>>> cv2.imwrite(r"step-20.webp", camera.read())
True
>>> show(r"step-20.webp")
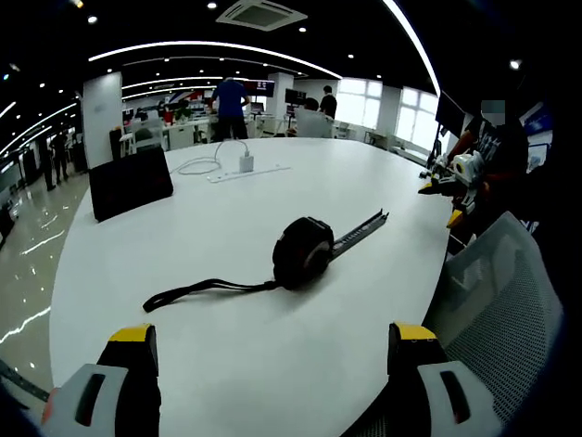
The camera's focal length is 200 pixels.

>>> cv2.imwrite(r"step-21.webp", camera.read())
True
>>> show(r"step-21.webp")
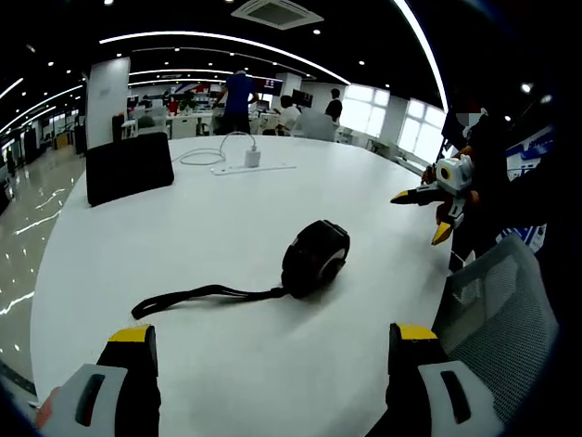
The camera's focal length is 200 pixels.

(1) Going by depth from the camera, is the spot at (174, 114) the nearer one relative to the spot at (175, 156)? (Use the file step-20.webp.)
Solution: nope
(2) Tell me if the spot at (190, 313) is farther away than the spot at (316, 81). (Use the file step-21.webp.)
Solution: nope
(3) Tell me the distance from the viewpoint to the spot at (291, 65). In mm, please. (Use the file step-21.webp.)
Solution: 5008
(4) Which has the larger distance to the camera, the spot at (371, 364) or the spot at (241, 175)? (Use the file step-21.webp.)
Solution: spot at (241, 175)
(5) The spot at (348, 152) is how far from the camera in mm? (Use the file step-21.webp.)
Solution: 1336
